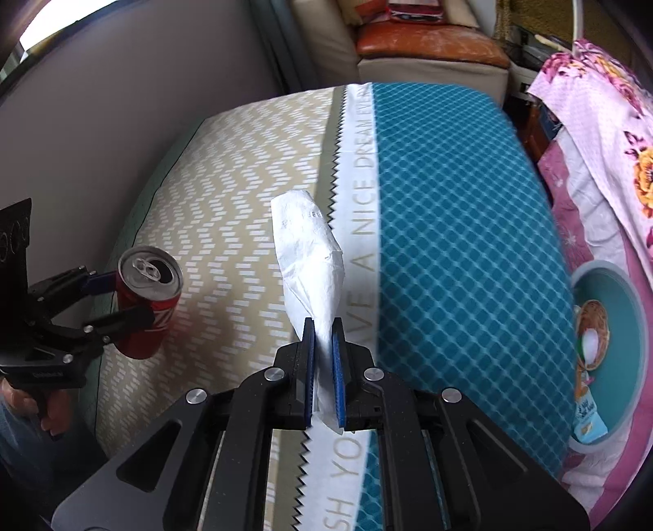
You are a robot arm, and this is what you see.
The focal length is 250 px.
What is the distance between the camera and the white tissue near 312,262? approx. 12.7 cm
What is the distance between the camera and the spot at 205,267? approx. 23.3 cm
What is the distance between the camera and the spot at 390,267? approx. 18.6 cm
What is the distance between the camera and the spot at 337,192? approx. 23.1 cm
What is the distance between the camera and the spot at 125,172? approx. 38.9 cm
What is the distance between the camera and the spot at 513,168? approx. 19.4 cm
